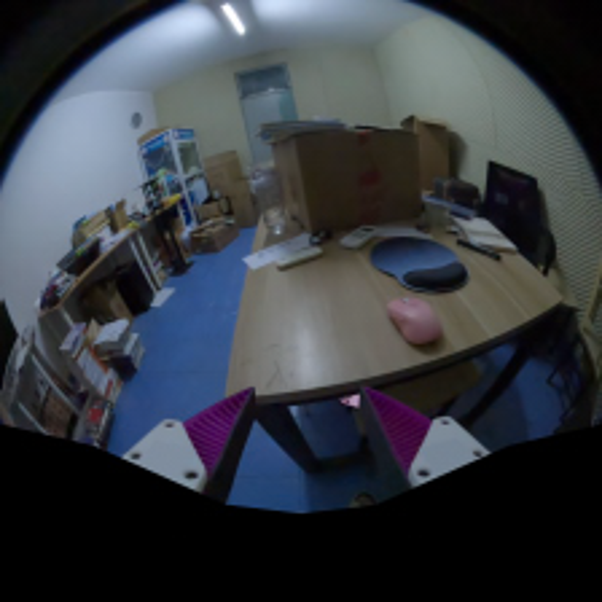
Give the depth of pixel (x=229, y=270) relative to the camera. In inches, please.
Roughly 87.4 in.
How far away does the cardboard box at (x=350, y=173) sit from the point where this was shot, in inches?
Roughly 23.5 in.
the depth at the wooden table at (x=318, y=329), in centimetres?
Roughly 39.1 cm.
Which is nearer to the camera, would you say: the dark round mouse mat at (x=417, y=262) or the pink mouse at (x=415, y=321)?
The pink mouse.
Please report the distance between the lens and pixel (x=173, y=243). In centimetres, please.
Roughly 235.1 cm.
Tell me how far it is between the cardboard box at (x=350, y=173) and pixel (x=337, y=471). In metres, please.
Roughly 1.048 m.
